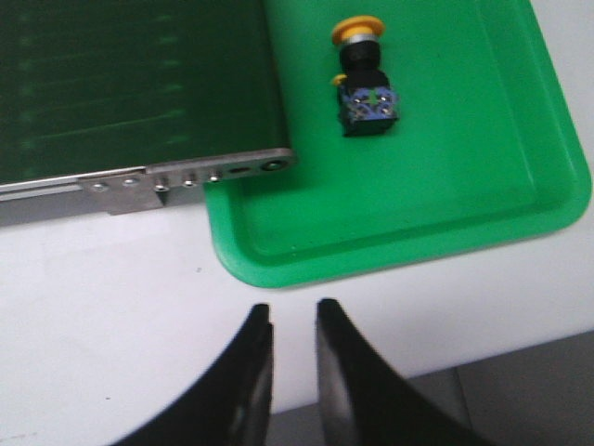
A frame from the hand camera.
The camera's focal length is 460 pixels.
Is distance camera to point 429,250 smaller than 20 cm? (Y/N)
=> N
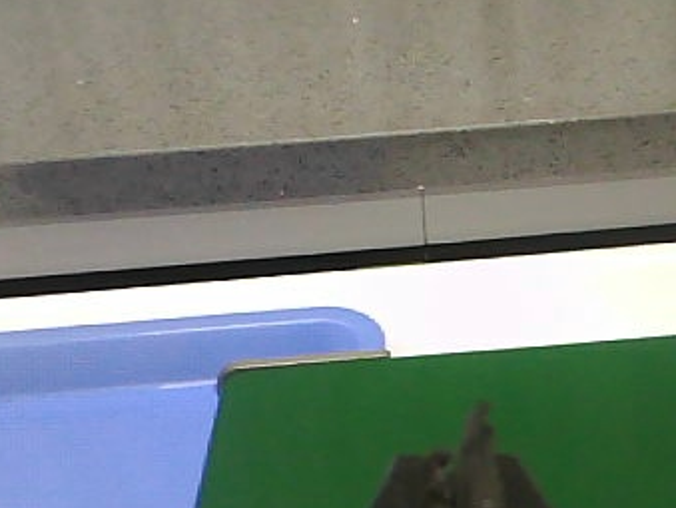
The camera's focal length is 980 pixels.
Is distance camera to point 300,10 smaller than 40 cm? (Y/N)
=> N
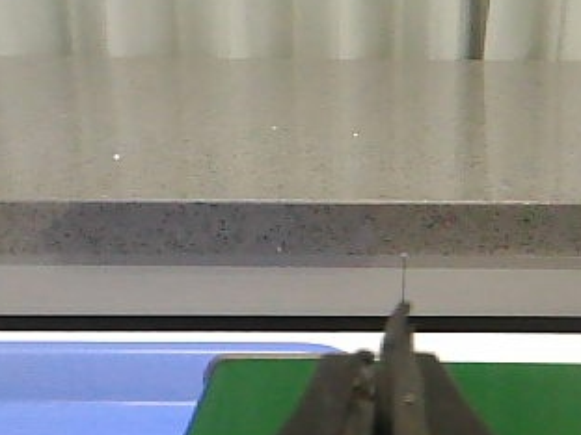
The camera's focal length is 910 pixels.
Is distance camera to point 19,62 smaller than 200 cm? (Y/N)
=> Y
